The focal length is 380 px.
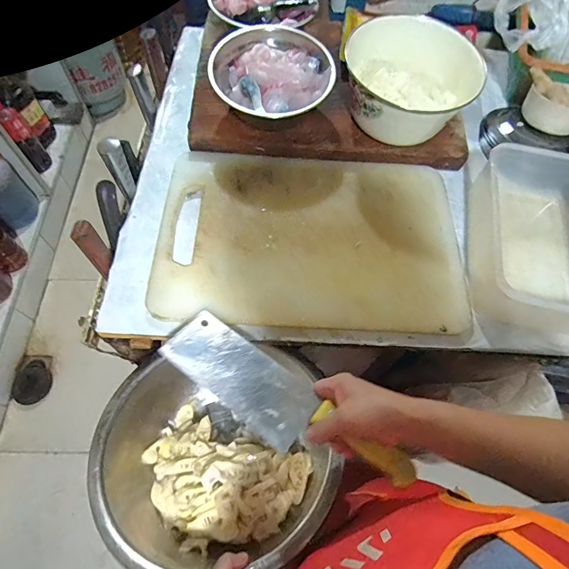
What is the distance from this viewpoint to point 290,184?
1.964ft

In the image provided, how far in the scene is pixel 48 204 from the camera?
1.507 metres

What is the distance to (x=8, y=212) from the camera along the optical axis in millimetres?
1326

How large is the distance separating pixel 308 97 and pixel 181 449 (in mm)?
557

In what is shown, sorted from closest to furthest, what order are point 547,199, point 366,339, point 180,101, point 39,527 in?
point 366,339 → point 547,199 → point 180,101 → point 39,527

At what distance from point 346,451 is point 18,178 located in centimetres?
152.7

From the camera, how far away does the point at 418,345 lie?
492 millimetres

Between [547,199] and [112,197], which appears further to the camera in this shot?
[547,199]

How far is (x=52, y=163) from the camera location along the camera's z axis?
1.581 m

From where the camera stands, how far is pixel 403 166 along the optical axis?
625mm

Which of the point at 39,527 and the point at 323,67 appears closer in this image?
the point at 323,67

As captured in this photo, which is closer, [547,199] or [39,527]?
[547,199]

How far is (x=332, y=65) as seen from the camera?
1.952ft

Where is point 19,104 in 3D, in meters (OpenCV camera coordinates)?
(-1.036, -0.703, 1.479)

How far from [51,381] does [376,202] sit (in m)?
1.339

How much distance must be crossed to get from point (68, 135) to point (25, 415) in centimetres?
120.1

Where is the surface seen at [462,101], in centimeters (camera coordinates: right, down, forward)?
(28.0, -28.7, 59.3)

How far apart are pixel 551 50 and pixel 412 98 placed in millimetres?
345

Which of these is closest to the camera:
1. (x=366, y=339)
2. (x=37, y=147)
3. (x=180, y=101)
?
(x=366, y=339)

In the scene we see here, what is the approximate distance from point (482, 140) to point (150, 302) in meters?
0.640

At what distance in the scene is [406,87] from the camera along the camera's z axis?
604mm

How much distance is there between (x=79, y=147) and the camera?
1769mm

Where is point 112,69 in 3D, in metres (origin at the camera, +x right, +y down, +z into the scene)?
(-0.830, -1.036, 1.820)
